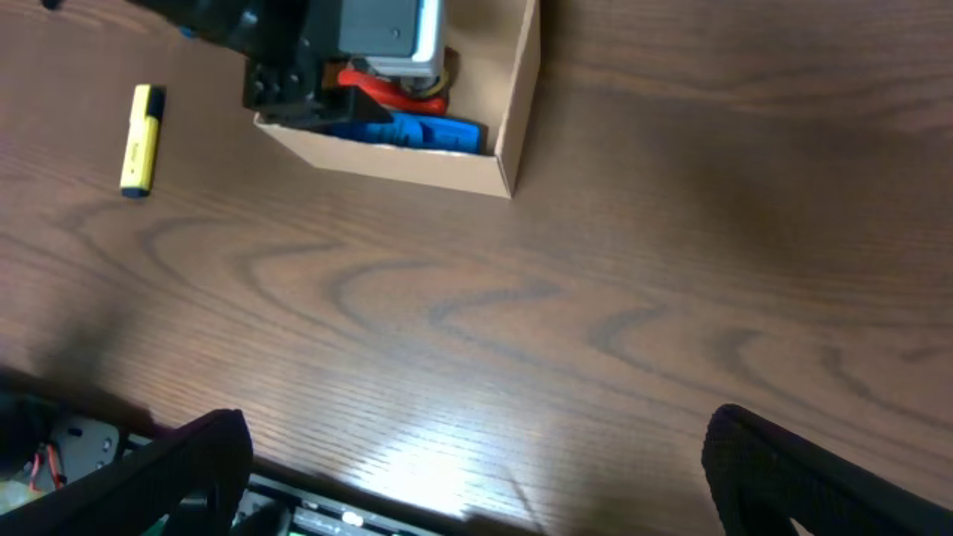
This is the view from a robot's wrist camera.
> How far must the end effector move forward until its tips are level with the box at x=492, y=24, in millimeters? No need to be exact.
431 mm.
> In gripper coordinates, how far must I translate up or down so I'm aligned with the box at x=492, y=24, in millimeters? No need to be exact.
Up 90 mm.
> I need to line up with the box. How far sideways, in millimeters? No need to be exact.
Right 15 mm.
